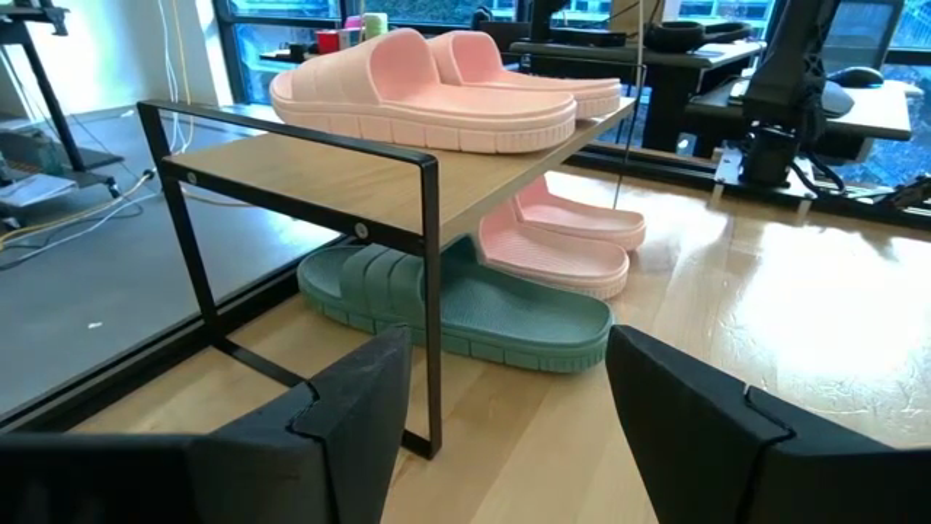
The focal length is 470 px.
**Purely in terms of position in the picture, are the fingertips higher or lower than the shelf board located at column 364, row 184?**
lower

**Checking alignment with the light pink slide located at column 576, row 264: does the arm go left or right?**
right

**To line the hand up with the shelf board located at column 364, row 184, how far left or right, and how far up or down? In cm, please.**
left 6.5 cm, up 1.3 cm

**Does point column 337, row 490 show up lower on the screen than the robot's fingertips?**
yes

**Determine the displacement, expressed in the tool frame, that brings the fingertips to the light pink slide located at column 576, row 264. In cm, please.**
right 8.3 cm, down 8.5 cm, forward 29.5 cm

